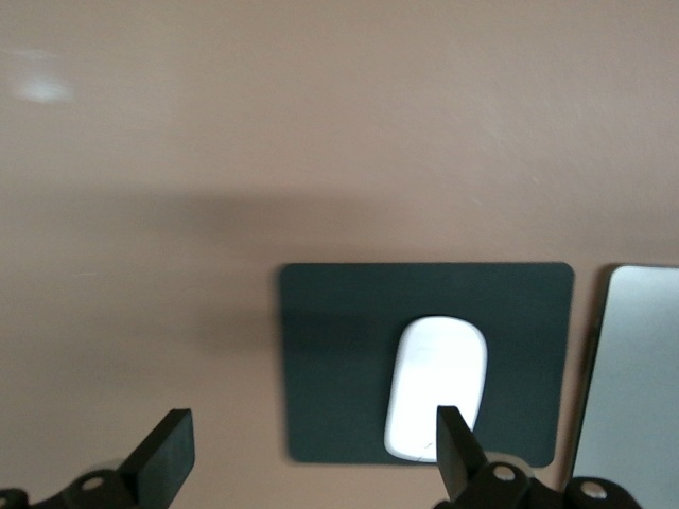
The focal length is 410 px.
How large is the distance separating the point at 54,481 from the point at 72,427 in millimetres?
57

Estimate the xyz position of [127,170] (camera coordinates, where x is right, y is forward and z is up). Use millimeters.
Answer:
(-148, 282, 61)

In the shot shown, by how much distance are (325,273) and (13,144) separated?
232 millimetres

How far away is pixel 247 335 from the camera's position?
306 mm

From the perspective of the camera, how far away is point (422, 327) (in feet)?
0.953

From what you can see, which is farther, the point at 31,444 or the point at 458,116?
the point at 31,444

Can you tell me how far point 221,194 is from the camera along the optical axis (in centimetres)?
28.3

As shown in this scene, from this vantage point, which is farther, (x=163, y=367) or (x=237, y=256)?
(x=163, y=367)

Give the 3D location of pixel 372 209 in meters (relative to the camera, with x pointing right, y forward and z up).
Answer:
(0.020, 0.280, 0.034)

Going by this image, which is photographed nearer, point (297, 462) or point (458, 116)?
point (458, 116)

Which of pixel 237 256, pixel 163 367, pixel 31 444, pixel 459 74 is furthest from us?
pixel 31 444

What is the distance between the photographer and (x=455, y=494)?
0.114 m

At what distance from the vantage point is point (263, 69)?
26.3cm

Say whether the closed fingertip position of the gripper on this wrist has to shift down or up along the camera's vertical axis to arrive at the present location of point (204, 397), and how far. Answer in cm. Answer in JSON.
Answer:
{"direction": "down", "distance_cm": 4.6}

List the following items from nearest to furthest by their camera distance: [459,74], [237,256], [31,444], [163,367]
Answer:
[459,74]
[237,256]
[163,367]
[31,444]

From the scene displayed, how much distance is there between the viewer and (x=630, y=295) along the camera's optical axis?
0.927ft

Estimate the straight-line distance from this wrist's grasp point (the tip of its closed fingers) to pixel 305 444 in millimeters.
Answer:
184

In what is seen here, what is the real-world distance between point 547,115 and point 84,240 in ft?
1.079

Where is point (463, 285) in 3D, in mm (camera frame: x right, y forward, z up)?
(85, 290, -19)

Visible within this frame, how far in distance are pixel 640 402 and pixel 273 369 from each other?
273 millimetres

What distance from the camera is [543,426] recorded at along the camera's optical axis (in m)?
0.312

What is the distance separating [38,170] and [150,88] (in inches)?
3.95

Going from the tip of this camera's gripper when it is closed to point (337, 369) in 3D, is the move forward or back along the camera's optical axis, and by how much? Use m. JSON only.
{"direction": "forward", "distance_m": 0.145}

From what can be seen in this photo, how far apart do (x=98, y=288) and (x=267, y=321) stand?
12.8cm

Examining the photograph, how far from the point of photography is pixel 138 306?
0.305 metres

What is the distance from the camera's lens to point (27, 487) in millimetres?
347

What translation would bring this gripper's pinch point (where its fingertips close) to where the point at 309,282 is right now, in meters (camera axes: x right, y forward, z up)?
(-0.014, 0.130, 0.045)
